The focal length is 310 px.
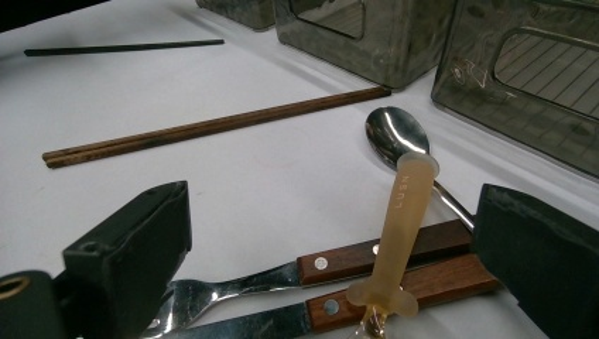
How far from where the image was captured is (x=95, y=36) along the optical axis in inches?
14.83

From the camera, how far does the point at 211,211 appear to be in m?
0.170

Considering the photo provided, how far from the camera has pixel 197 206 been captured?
0.173m

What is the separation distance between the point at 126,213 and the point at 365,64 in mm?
201

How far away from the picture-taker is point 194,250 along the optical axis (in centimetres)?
15.4

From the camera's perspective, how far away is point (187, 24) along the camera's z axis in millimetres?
365

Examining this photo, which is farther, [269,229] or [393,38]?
[393,38]

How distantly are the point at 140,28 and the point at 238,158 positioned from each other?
0.289m

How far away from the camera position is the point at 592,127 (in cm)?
14.6

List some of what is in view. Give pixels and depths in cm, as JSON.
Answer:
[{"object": "spoon", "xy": [396, 133], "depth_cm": 17.6}, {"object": "beige-handled utensil", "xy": [404, 212], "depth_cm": 13.4}]

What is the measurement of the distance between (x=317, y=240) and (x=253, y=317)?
45mm

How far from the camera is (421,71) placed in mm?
228

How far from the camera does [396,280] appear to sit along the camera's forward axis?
0.116m

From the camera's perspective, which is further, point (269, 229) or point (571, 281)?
point (269, 229)

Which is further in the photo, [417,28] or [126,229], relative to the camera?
[417,28]

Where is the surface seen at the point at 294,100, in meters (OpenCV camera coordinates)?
(-0.003, -0.052, 0.230)

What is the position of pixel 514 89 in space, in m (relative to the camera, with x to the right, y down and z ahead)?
(0.117, -0.044, 0.164)

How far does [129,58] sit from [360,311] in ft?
1.091
